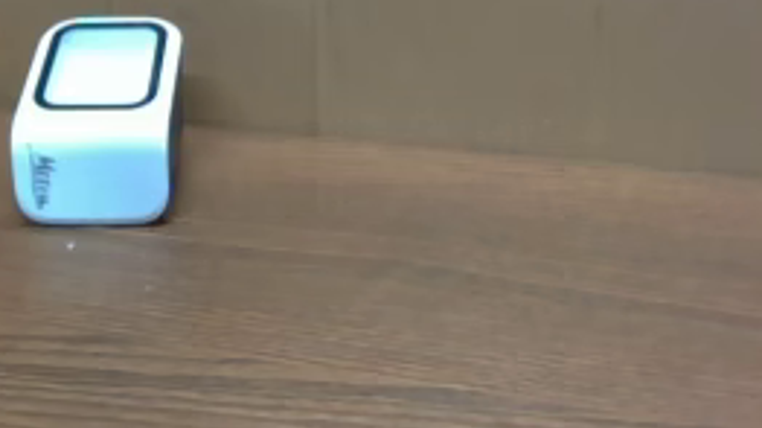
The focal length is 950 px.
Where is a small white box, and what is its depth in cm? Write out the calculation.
Pixel: (100, 100)
Edge pixels: (15, 120), (178, 120)
Span in pixels = 178 - 15 = 163 px
Real span: about 9.3 cm
Depth = focal length * real span / span in pixels = 950 * 9.3 / 163 = 54.2 cm
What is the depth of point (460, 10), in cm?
59.9
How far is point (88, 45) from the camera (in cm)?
58.3
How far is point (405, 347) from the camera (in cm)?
43.3
